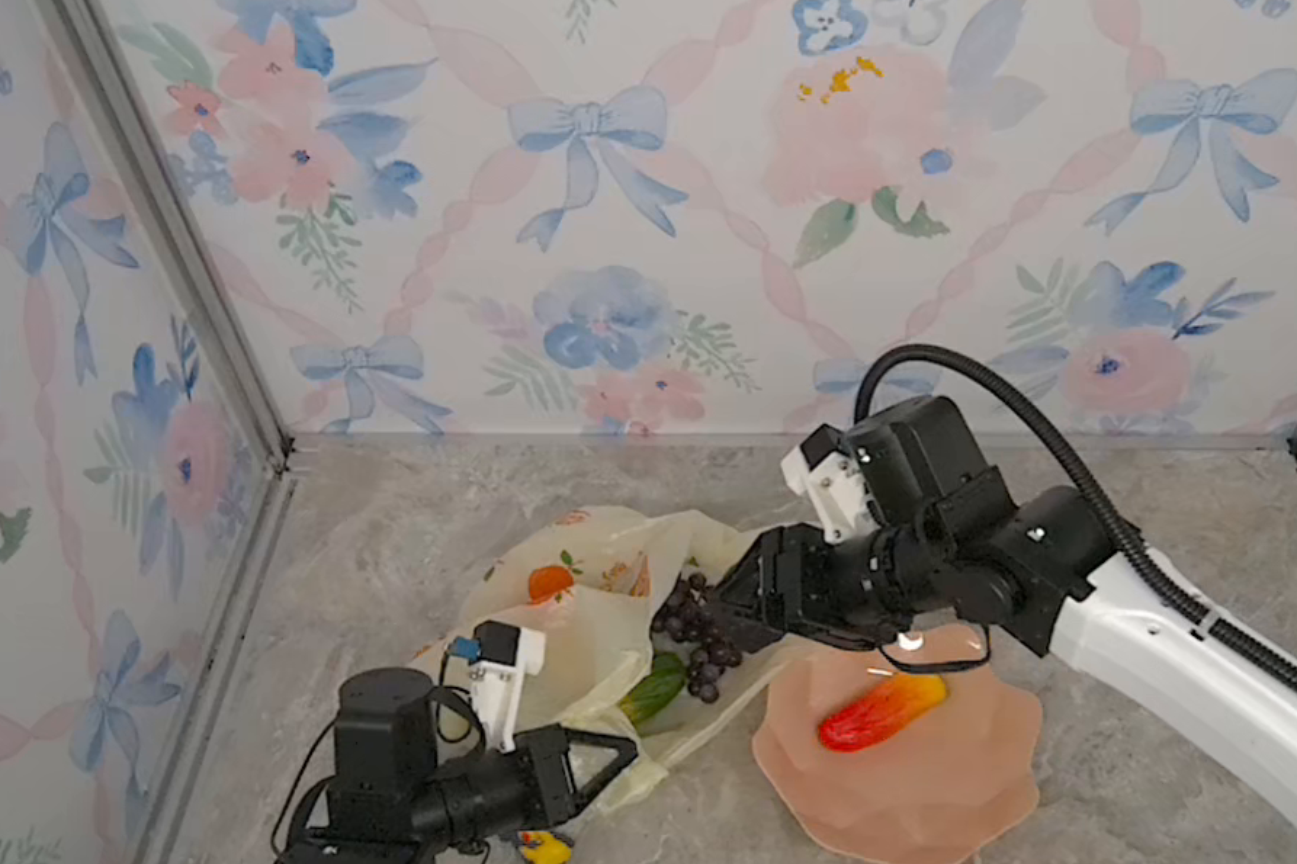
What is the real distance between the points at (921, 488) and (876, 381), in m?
0.106
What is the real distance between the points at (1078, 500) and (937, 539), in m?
0.090
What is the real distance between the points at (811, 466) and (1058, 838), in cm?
43.2
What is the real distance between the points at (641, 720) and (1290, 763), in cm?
61.4
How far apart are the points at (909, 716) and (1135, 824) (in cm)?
21.6
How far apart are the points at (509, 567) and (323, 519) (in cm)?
30.0
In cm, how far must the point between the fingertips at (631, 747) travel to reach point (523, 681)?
10.4
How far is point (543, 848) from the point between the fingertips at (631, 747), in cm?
15.9
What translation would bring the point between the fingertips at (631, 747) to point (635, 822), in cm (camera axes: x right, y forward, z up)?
-0.9, 13.3, -8.9
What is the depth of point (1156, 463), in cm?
124.1
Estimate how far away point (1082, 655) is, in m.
0.561
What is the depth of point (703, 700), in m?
1.016
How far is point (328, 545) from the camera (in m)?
1.147
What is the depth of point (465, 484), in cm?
120.8
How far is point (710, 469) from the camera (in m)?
1.227
